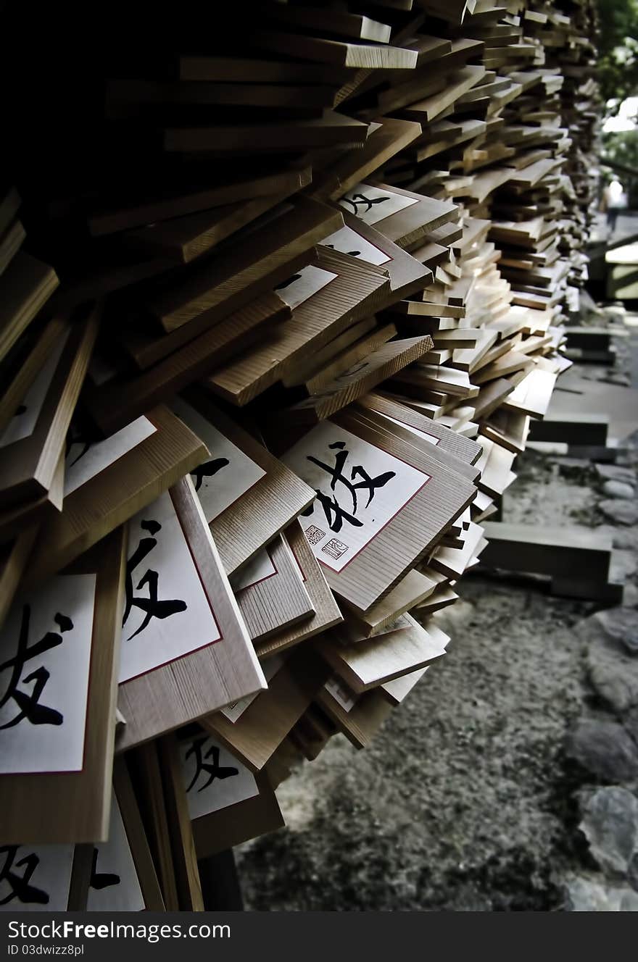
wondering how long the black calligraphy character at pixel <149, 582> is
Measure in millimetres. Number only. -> 46
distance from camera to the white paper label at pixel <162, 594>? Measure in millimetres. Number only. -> 516
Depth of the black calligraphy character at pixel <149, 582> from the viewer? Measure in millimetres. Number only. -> 521
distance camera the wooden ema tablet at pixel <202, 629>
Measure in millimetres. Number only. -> 501
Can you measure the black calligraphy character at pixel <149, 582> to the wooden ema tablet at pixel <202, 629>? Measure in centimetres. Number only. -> 3.7
